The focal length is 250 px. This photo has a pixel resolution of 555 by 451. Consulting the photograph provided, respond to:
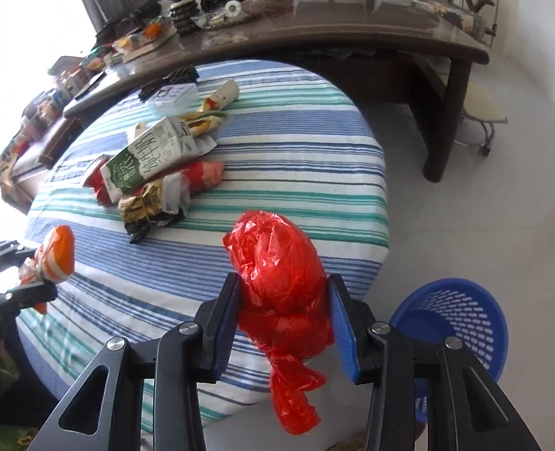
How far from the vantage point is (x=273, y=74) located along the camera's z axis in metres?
0.379

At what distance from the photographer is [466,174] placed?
0.709m

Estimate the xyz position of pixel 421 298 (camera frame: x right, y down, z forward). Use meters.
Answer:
(0.239, 0.124, 0.357)

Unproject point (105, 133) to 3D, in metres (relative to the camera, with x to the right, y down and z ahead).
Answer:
(-0.360, -0.186, 0.407)

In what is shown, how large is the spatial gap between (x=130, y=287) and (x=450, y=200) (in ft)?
2.827

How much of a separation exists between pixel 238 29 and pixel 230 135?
1.496ft

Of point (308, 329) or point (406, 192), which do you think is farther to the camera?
point (406, 192)

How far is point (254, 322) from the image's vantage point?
111 millimetres

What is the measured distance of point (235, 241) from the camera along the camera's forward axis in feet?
0.426

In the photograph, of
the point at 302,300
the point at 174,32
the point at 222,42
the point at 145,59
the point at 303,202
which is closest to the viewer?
the point at 302,300

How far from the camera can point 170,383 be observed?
5.3cm

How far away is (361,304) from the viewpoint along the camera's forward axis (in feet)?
0.305

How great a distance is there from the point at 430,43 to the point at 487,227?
23.21 inches

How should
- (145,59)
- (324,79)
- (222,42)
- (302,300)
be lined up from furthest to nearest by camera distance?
(145,59), (222,42), (324,79), (302,300)

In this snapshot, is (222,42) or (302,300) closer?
(302,300)

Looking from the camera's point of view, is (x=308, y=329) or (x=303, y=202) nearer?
(x=308, y=329)

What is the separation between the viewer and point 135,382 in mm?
60

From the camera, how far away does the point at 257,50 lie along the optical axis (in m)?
0.442

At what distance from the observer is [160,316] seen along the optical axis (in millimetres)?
194

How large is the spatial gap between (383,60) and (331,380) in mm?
984

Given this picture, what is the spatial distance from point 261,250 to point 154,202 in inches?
6.11

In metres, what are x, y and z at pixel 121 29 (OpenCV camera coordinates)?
(-1.202, -1.463, 1.170)

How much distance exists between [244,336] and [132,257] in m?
0.148
